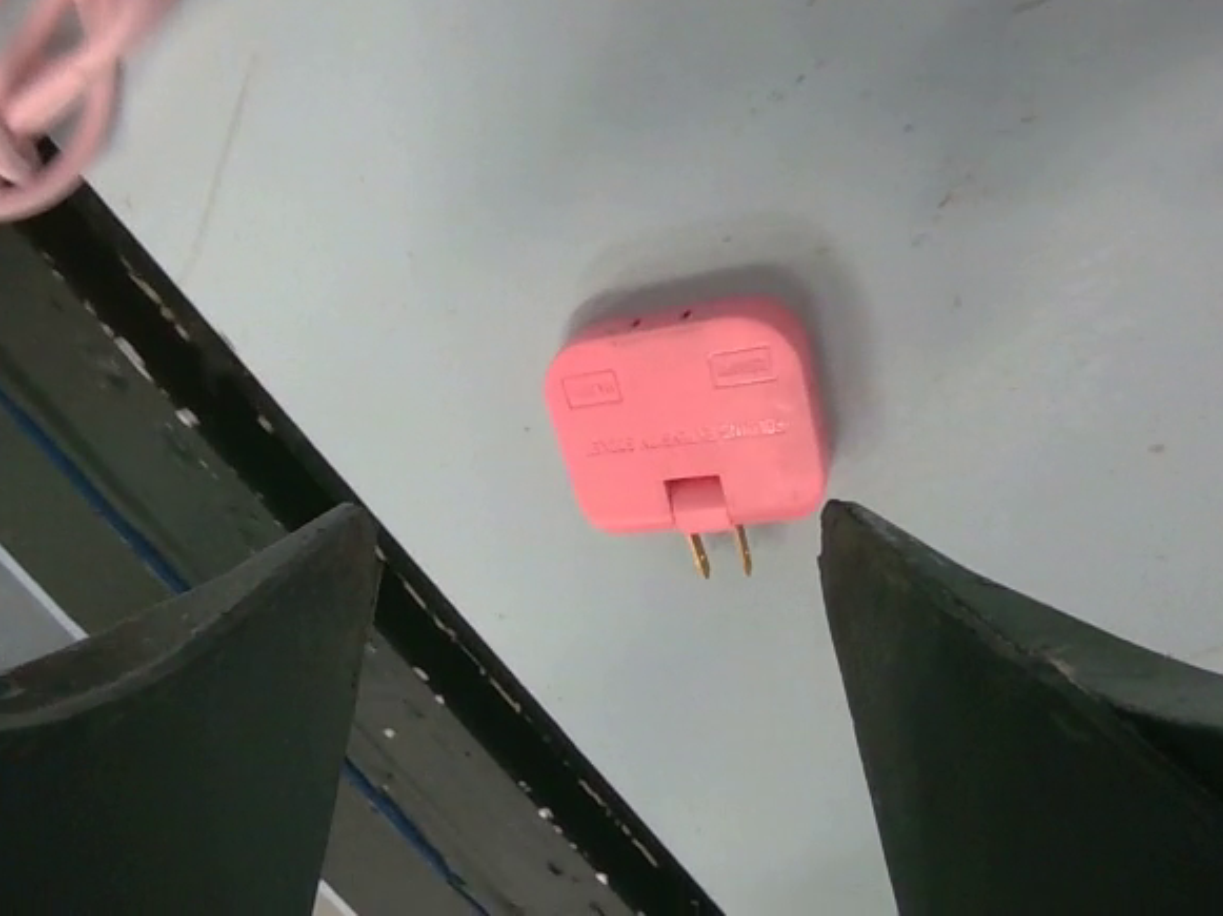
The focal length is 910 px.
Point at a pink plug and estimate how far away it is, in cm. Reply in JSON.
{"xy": [680, 388], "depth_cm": 21.6}
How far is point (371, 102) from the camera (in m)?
0.227
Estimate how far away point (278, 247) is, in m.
0.254
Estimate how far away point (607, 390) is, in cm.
22.2
